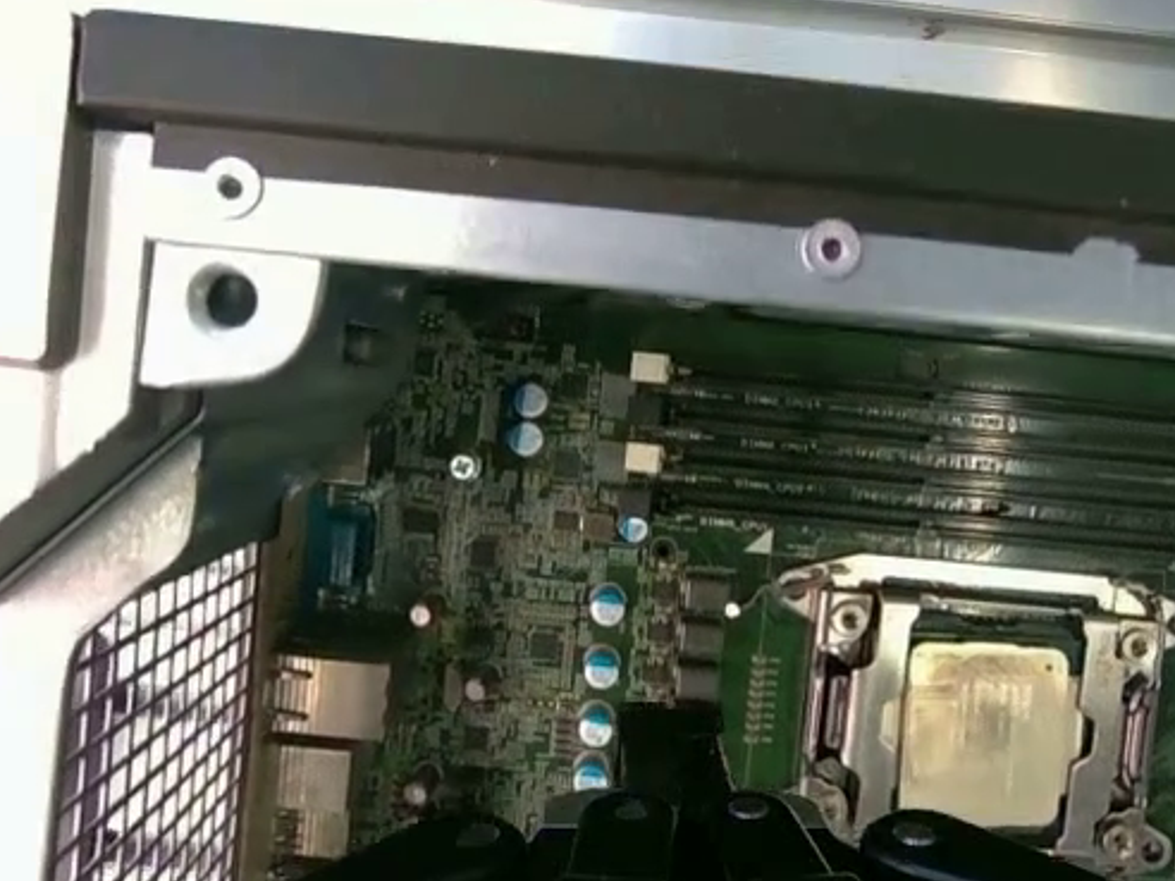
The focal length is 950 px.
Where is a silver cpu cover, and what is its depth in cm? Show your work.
Location: (982, 693)
Opposite edges: (810, 690), (1151, 729)
Size in pixels = sqrt((1151 - 810)^2 + (729 - 690)^2) = 343 px
Physical size ≈ 8.2 cm
Distance from the camera = focal length * physical size / size in pixels = 950 * 8.2 / 343 = 22.7 cm
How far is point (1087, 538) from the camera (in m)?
0.23
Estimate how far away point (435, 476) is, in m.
0.23
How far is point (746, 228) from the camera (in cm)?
7.8
